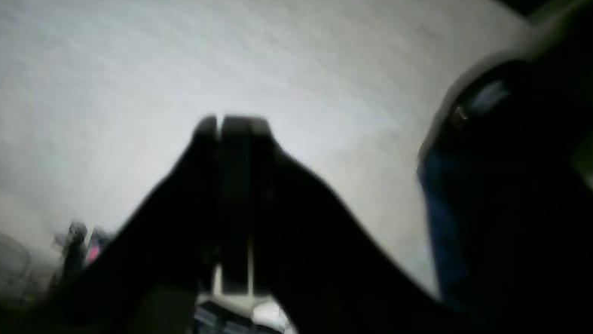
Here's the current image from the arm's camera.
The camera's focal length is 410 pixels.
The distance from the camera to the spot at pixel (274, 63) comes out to eighty-one centimetres.
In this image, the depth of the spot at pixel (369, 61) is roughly eighty centimetres.
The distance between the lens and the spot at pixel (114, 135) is ninety-seven centimetres.
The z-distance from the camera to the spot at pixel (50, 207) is one hundred nineteen centimetres.
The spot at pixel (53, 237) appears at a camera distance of one hundred thirty-one centimetres.
